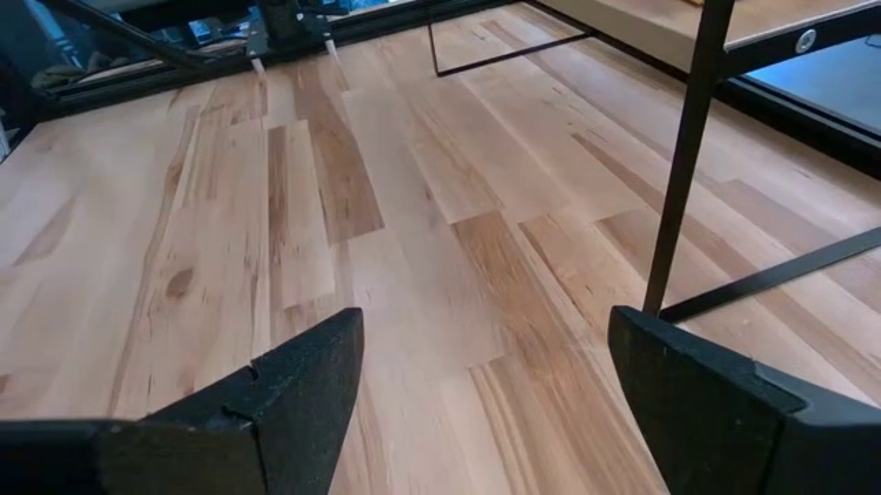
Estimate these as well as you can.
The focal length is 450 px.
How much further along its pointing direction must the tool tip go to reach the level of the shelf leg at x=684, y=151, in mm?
around 73 millimeters
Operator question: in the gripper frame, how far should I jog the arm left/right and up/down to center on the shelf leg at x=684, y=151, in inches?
3.1 inches to the right and 1.2 inches up
